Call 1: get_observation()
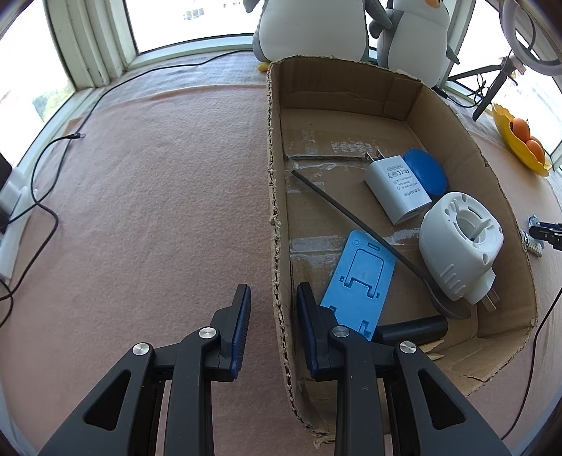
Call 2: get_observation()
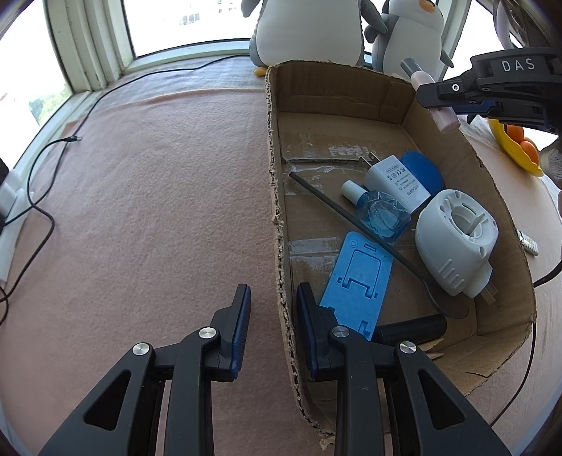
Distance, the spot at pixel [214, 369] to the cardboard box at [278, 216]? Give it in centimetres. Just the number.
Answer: 6.3
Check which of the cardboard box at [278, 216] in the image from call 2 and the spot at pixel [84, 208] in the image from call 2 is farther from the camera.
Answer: spot at pixel [84, 208] in the image from call 2
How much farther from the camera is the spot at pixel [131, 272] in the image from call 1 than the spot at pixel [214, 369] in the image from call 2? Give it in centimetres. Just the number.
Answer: 7.0
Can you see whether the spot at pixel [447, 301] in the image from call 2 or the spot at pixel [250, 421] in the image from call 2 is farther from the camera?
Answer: spot at pixel [447, 301] in the image from call 2
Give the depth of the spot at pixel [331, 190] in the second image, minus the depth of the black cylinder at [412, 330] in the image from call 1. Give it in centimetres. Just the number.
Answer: 6.4
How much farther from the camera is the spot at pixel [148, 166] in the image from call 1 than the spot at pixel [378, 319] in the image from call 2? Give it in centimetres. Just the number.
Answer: 5.7
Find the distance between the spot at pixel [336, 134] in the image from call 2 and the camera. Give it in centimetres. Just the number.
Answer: 20.5
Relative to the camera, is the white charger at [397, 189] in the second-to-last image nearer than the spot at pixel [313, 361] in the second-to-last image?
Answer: no
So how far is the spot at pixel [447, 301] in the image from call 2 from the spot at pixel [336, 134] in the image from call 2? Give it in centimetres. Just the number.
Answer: 18.1
